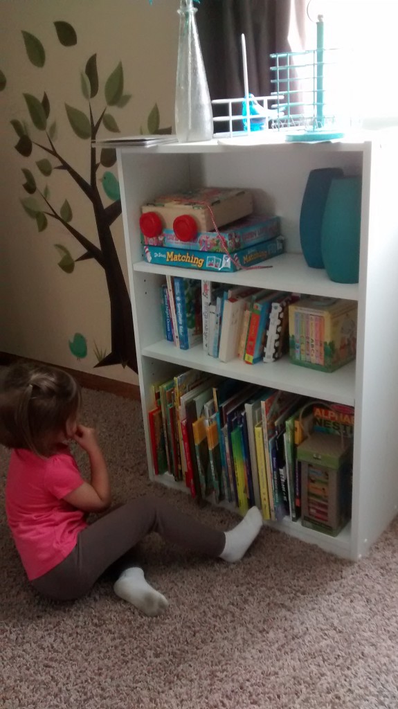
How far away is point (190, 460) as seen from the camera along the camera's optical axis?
64.4 inches

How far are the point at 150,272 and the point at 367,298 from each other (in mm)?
619

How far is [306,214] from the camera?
1.41m

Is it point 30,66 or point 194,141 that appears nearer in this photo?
point 194,141

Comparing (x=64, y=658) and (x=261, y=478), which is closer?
(x=64, y=658)

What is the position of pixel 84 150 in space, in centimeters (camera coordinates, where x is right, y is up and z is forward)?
(-41, 72, 210)

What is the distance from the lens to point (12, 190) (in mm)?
2414

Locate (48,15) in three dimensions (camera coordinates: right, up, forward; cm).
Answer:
(-51, 115, 202)

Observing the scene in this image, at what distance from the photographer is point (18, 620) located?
1344 millimetres

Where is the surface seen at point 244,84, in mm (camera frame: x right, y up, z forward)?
(118, 699, 1541)

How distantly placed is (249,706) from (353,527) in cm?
47

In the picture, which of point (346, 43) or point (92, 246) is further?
point (92, 246)

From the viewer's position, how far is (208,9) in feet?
5.25

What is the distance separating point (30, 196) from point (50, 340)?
0.62 metres

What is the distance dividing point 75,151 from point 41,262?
53cm

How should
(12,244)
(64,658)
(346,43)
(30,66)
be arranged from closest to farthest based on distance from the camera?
(64,658) < (346,43) < (30,66) < (12,244)

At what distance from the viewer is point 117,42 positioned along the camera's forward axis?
1.89m

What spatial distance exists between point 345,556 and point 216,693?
0.47 meters

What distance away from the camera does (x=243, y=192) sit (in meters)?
1.59

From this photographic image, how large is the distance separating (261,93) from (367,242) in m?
0.65

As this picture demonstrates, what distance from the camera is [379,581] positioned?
1360mm

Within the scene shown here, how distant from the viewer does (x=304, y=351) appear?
1465mm

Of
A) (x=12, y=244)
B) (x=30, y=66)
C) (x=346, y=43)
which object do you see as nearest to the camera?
(x=346, y=43)
